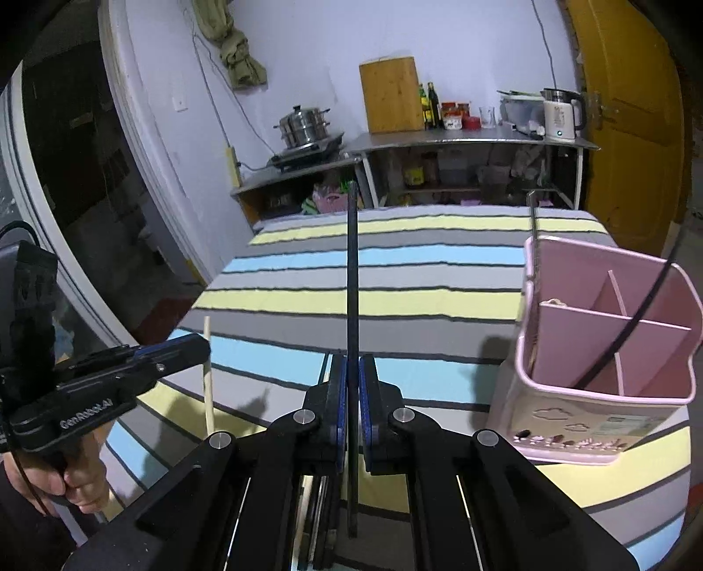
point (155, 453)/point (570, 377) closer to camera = Point (570, 377).
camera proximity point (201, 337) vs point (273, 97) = Point (201, 337).
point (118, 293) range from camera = 2232 millimetres.
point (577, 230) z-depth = 340 millimetres.
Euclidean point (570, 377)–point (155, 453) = 440 millimetres.
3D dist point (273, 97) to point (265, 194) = 658 millimetres.
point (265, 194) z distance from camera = 1472 millimetres.
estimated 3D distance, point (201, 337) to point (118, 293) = 3269 millimetres.
